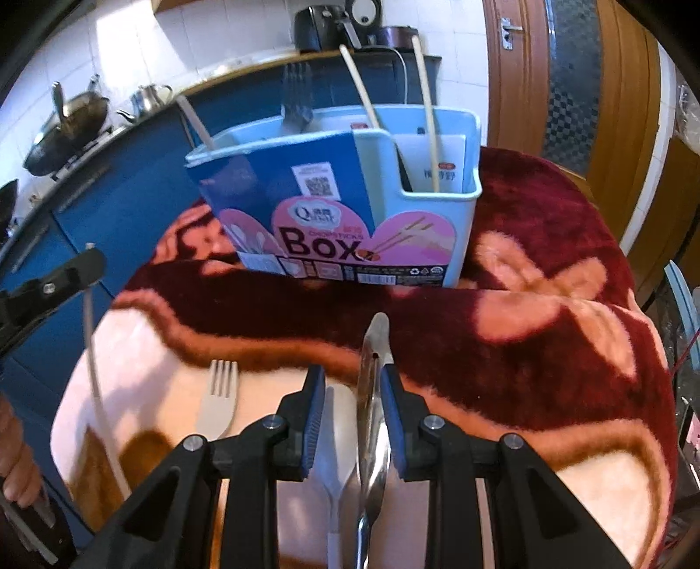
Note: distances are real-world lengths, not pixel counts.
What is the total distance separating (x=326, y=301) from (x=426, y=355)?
77 millimetres

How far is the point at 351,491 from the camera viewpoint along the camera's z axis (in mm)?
102

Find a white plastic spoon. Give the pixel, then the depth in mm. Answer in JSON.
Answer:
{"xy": [337, 460], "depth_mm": 113}

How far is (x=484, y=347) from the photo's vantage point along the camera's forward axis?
5.65 inches

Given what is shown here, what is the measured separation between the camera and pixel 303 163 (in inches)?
4.57

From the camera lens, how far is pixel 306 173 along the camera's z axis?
4.77 inches

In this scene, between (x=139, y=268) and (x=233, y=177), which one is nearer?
(x=233, y=177)

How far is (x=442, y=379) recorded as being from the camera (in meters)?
0.136

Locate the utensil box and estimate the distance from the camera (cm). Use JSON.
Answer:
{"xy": [350, 210], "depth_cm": 13.7}

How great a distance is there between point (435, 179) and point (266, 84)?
67.1 cm

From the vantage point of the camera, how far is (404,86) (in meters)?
0.864

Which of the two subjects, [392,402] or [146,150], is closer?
[392,402]

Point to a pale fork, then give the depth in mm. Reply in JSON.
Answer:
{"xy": [219, 398], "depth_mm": 146}

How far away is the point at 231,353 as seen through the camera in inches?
6.51

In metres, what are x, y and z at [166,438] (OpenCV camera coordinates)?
(-0.124, 0.090, 0.131)

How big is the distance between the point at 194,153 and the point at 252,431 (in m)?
0.189

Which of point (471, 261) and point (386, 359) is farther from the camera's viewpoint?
point (471, 261)

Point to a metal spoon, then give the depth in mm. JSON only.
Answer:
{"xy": [372, 416], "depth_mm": 123}

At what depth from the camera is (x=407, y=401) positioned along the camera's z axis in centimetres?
9.1

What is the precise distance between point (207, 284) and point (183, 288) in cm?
3.1

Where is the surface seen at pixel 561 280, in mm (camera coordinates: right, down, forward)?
(184, -20, 180)
